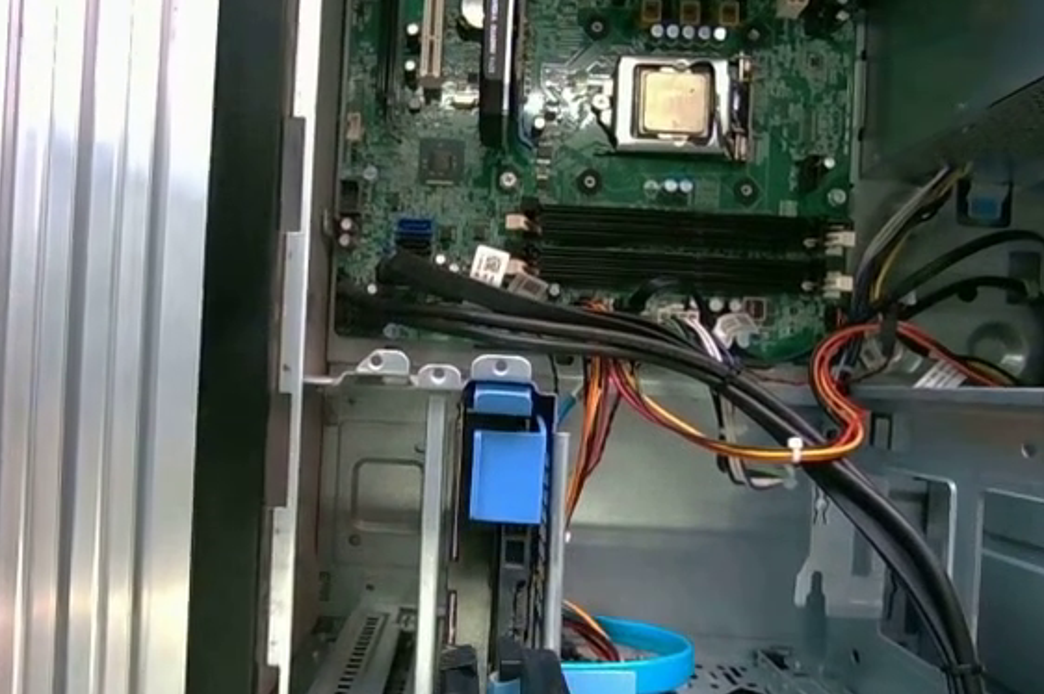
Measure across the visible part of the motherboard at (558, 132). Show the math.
True size ~ 24.4 cm
Endpoints: (342, 121), (850, 148)
Size in the image = sqrt((850 - 342)**2 + (148 - 121)**2) = 509 px
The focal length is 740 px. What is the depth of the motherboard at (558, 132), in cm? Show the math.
Distance = focal length * true size / size in the image = 740 * 24.4 / 509 = 35.5 cm
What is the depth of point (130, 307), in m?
0.373
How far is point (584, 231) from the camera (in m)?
0.346
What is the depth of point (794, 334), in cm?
35.0
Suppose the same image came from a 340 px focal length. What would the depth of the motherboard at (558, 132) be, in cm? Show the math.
Distance = focal length * true size / size in the image = 340 * 24.4 / 509 = 16.3 cm
